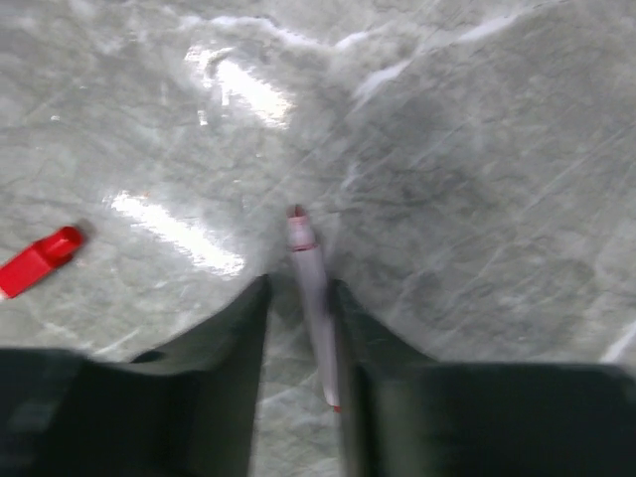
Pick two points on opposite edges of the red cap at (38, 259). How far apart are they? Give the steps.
Real size ≈ 1.2 cm
Endpoints: (29, 247), (48, 274)
Apparent size = √((48 - 29)² + (274 - 247)²) = 33 px
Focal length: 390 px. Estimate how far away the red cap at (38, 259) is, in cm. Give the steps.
Distance from the camera = focal length × real size / apparent size = 390 × 1.2 / 33 = 14.2 cm
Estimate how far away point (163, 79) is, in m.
0.134
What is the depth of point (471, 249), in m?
0.148
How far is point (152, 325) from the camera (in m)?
0.159
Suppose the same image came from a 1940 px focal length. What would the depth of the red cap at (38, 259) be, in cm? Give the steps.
Distance from the camera = focal length × real size / apparent size = 1940 × 1.2 / 33 = 70.5 cm
